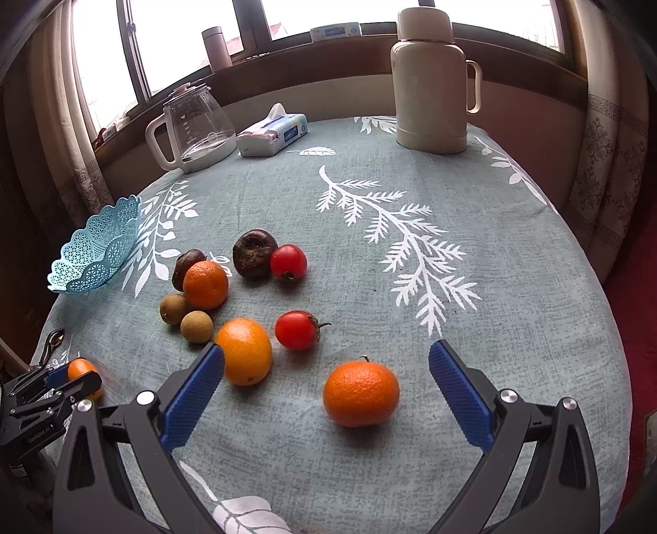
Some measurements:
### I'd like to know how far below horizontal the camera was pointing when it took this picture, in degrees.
45 degrees

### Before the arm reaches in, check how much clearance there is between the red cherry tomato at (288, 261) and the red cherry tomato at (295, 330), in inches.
1.5 in

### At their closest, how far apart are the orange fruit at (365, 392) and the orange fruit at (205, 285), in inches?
4.6 in

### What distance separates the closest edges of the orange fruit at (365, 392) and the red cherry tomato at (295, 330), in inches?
1.4 in

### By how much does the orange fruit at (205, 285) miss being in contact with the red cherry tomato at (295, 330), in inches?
2.5 in

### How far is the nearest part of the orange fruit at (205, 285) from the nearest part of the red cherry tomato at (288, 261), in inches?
1.5 in

